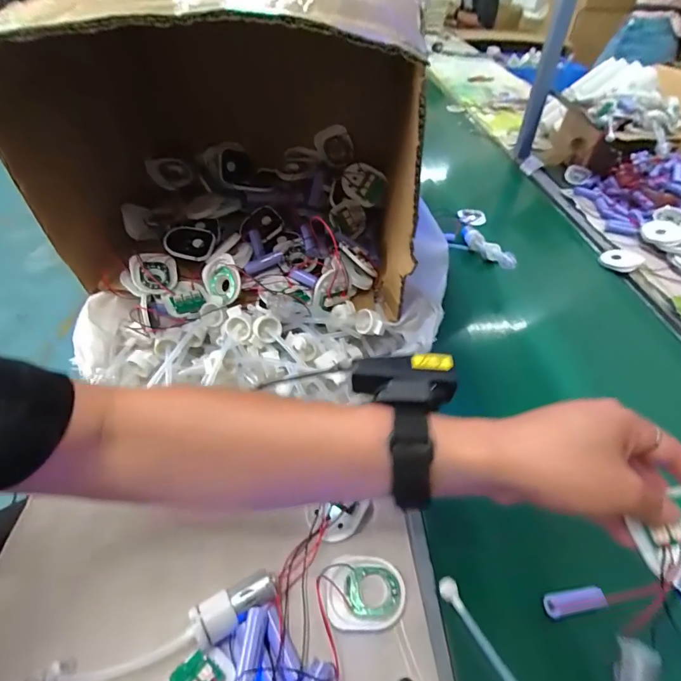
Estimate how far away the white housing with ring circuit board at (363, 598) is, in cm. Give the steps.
Edges: (323, 594), (406, 594)
True size ~ 6.1 cm
Size in the image = 406 - 323 = 83 px
Focal length ~ 410 px
Distance = focal length * true size / size in the image = 410 * 6.1 / 83 = 30.1 cm
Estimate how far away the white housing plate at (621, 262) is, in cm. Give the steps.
Edges: (600, 254), (640, 266)
True size ~ 6.9 cm
Size in the image = sqrt((640 - 600)**2 + (266 - 254)**2) = 42 px
Distance = focal length * true size / size in the image = 410 * 6.9 / 42 = 67.4 cm
